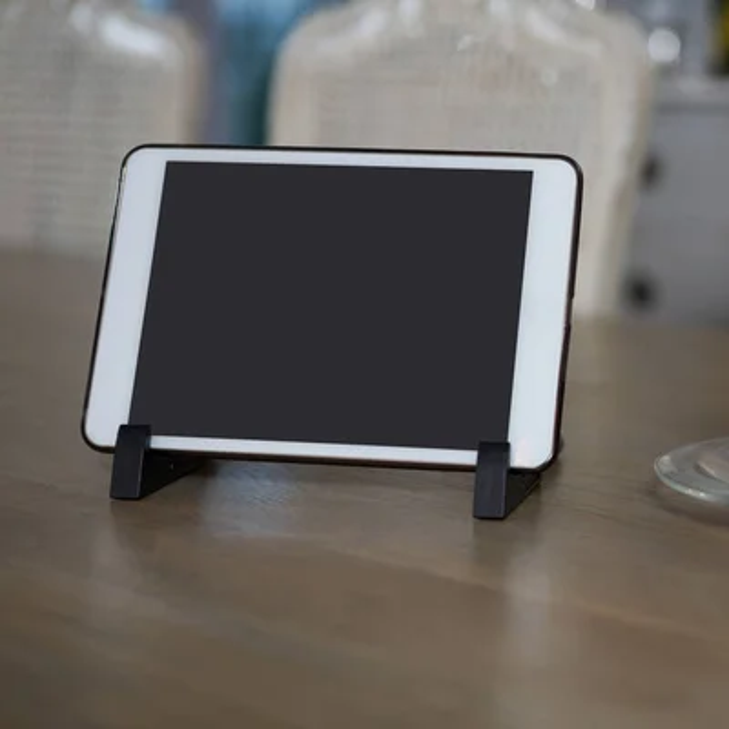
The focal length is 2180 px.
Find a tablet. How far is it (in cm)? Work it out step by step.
Location: (338, 303)
Edges: (101, 310), (571, 296)
Size in pixels = √((571 − 101)² + (310 − 296)²) = 470 px
Physical size ≈ 18.6 cm
Distance = focal length × physical size / size in pixels = 2180 × 18.6 / 470 = 86.3 cm
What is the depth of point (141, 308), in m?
0.874
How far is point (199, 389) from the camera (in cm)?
85.5
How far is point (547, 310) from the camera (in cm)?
84.9
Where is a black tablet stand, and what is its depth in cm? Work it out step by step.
Location: (172, 469)
Edges: (113, 462), (536, 483)
Size in pixels = √((536 − 113)² + (483 − 462)²) = 424 px
Physical size ≈ 16.2 cm
Distance = focal length × physical size / size in pixels = 2180 × 16.2 / 424 = 83.3 cm
